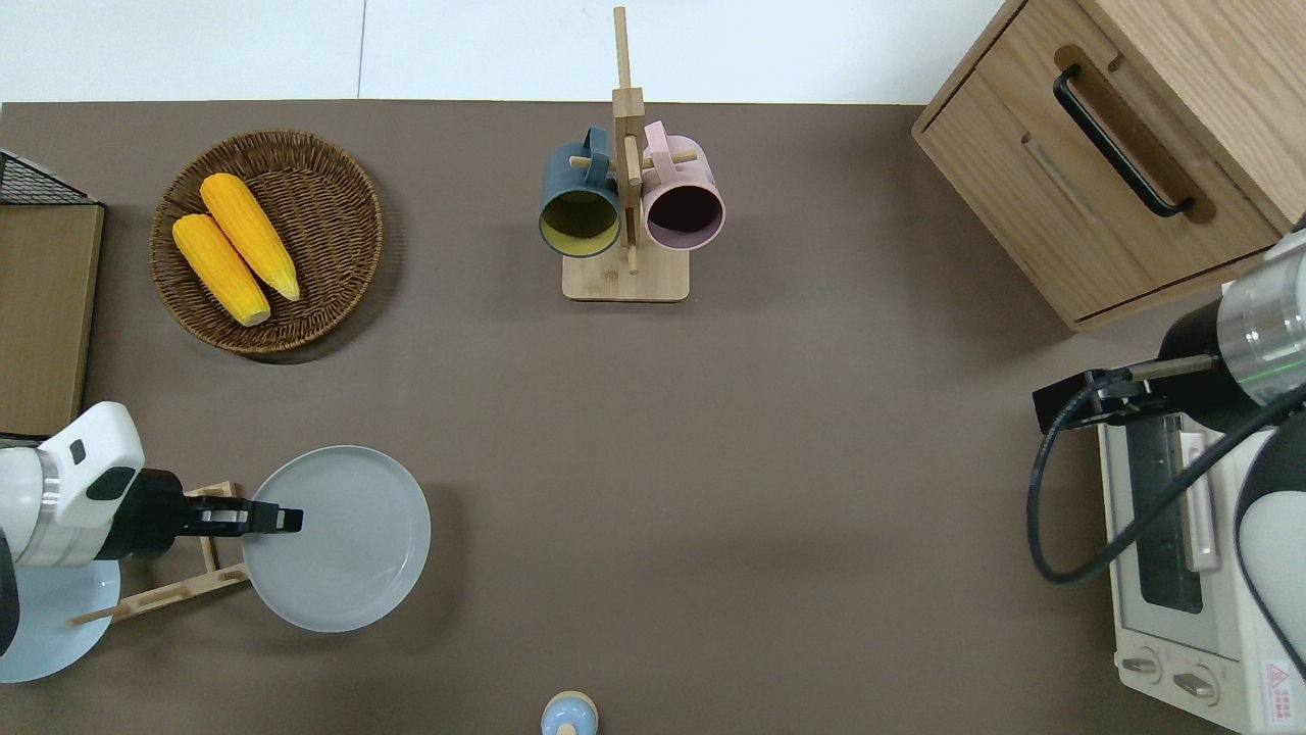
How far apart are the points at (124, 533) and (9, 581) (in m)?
0.096
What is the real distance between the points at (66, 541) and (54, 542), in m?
0.007
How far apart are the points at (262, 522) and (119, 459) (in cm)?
14.2
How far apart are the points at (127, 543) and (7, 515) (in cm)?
8.6
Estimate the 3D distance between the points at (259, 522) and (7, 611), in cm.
19.2
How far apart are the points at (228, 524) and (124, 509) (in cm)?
8.5
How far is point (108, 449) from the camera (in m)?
0.510
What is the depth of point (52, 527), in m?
0.498
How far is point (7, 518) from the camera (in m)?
0.476
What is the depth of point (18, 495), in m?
0.484
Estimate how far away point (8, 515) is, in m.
0.477
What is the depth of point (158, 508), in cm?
56.5
